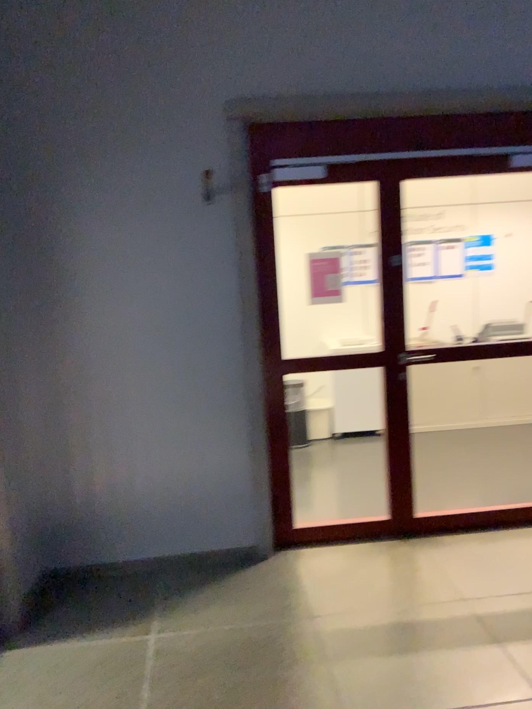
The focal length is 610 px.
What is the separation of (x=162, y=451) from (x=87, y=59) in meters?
2.07

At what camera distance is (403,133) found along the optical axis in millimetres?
3327

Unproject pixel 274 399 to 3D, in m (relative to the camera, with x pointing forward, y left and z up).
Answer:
(3.40, -0.05, -0.25)

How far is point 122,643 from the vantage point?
8.82 feet

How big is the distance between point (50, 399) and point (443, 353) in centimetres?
220

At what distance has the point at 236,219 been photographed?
3.21 m

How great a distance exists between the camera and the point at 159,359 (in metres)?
3.26

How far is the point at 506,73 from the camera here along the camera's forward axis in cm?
326

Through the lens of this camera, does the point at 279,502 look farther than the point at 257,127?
Yes

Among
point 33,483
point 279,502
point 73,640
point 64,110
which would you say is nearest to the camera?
point 73,640

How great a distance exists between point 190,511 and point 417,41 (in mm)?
2813

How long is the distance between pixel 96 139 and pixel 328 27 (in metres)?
1.34

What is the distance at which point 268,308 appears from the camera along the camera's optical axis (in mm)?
3347

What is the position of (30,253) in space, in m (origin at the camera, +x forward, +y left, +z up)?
(3.13, 1.22, 0.52)

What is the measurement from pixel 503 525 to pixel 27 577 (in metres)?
2.68

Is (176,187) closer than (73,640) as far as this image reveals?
No

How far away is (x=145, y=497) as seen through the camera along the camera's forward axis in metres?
3.35

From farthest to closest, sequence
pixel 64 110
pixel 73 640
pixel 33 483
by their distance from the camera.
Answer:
pixel 33 483 > pixel 64 110 > pixel 73 640

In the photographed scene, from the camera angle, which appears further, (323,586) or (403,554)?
(403,554)

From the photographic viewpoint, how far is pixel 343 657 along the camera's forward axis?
8.22 feet

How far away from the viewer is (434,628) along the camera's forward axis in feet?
8.74

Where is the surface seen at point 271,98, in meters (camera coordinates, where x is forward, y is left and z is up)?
(3.15, -0.03, 1.33)

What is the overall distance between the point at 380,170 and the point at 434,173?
0.99ft
